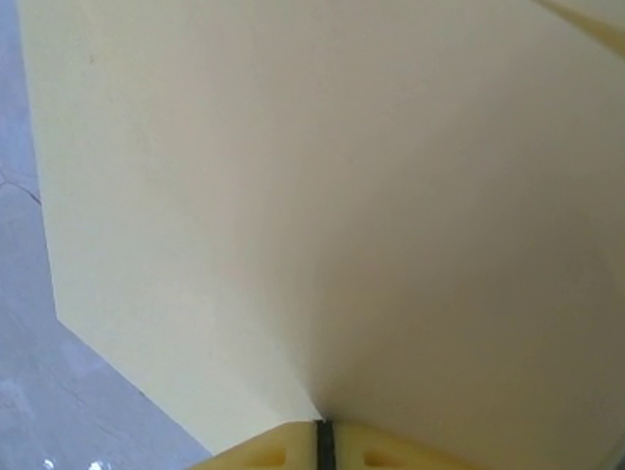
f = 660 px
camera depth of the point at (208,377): 11.1 cm.
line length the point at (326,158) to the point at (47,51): 5.2 cm.
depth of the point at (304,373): 9.3 cm.
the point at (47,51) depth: 9.8 cm.
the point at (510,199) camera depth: 6.0 cm.
